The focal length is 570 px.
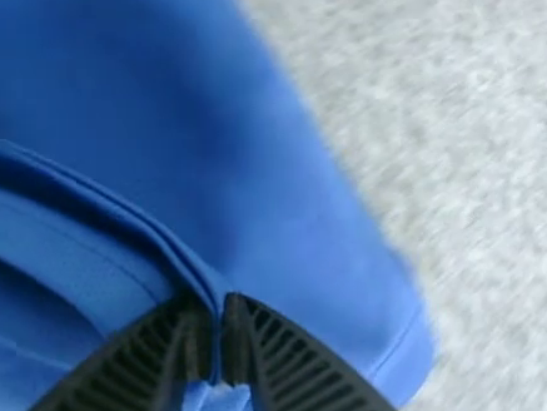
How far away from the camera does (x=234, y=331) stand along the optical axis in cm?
11.7

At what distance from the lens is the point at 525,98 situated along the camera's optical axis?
0.26 meters

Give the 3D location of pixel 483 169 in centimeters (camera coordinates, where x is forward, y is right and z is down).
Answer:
(25.0, 9.2, -1.6)

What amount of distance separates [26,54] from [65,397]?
10.1cm

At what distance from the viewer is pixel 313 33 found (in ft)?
0.72

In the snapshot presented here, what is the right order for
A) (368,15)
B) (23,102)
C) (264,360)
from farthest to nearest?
(368,15)
(23,102)
(264,360)

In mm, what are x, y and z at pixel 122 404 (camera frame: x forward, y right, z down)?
(92, -24, 32)

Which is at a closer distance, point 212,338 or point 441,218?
point 212,338

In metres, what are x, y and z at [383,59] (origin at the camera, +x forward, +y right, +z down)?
(0.233, 0.045, -0.060)

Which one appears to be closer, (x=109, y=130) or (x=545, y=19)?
(x=109, y=130)

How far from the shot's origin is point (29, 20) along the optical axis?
15.3 cm

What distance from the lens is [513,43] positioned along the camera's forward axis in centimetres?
26.2

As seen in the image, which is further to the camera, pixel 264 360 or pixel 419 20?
pixel 419 20

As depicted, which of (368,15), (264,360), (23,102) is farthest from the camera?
(368,15)

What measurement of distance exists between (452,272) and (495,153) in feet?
0.19

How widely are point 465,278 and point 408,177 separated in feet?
0.16

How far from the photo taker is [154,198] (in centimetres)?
16.4

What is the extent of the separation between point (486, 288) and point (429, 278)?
0.03 meters

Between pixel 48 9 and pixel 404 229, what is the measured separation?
0.15 metres

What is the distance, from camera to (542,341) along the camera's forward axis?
10.02 inches

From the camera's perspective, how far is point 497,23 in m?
0.26

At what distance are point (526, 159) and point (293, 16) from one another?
12.6 cm

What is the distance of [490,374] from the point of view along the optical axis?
24.3 centimetres
